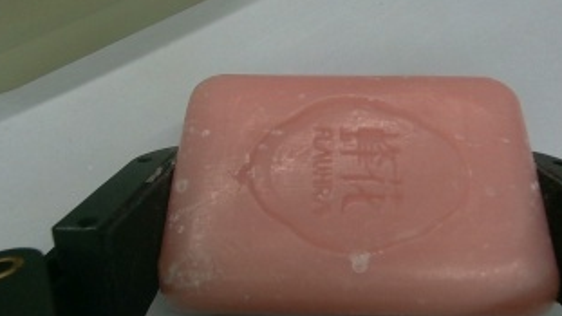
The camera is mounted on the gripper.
Question: I need the length of the pink soap bar located at [356, 195]. A rough figure will do.
Answer: 3 in.

Question: Let's figure out how wide the pink soap bar located at [356, 195] is. A rough figure will do.
Answer: 2 in.

Question: Find the depth of the pink soap bar located at [356, 195]. A rough figure will do.
Answer: 3 in.

